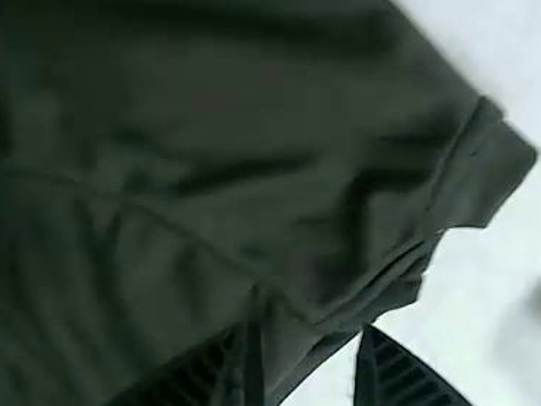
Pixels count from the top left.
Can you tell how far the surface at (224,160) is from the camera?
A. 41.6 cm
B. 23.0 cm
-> B
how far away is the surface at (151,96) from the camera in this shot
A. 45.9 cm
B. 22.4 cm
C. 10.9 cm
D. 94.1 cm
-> B
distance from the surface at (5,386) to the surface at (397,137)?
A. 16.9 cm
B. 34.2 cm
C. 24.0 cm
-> A
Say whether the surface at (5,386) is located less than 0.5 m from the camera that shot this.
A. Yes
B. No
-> A
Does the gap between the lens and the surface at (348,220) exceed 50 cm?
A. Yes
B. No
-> B
